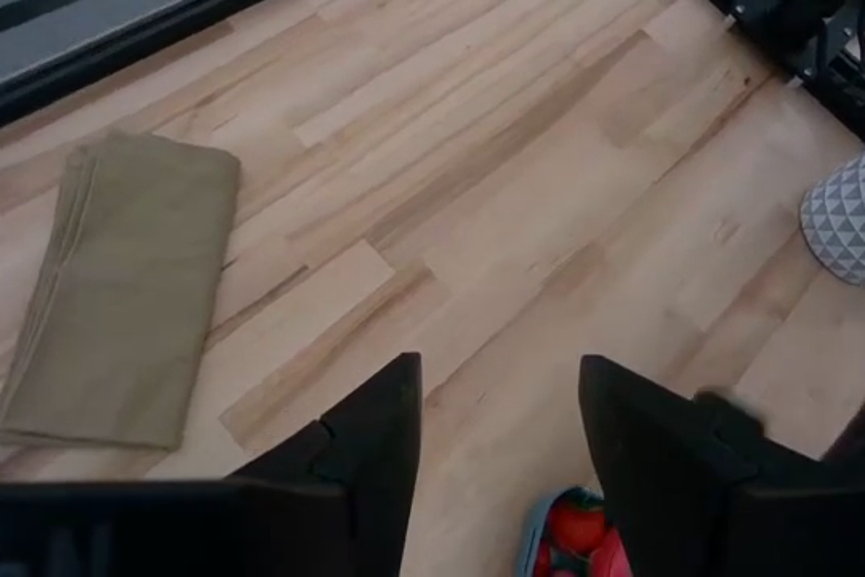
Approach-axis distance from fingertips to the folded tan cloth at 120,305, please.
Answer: 25.4 cm.
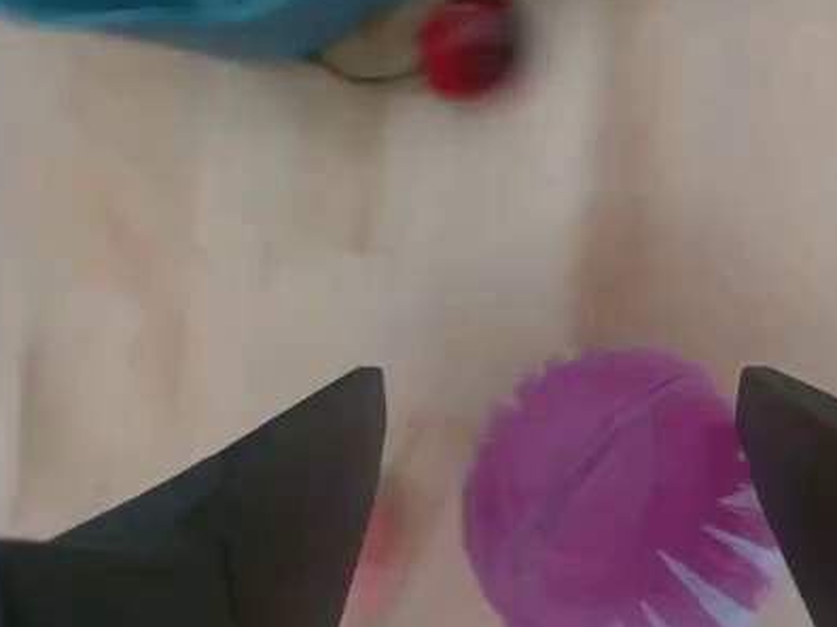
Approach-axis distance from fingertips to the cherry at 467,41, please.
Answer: 4.5 cm.
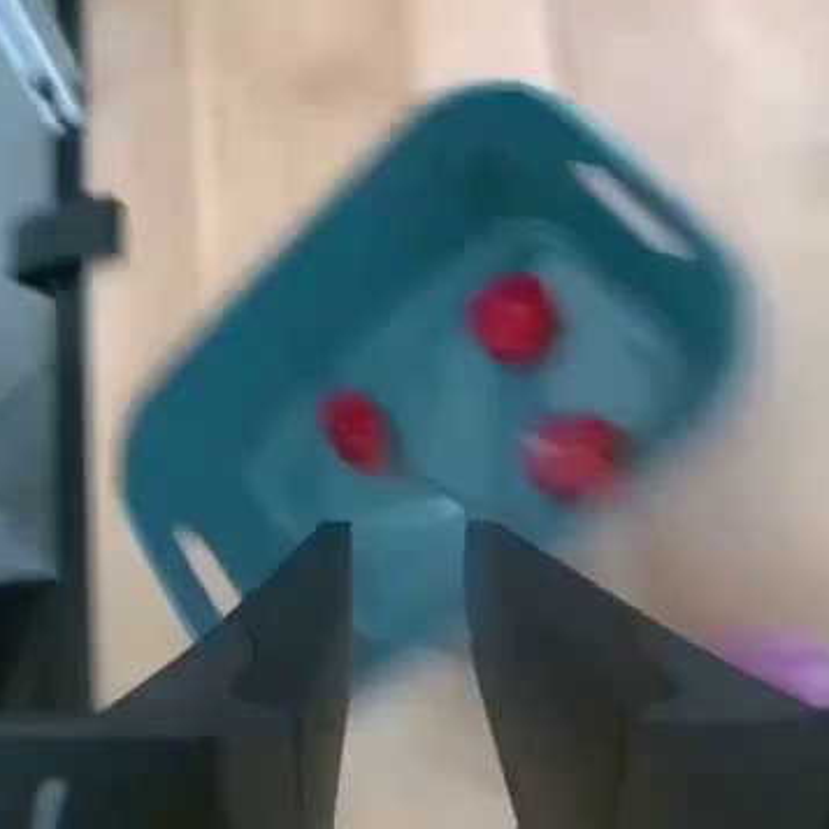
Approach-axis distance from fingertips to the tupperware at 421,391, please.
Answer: 12.9 cm.
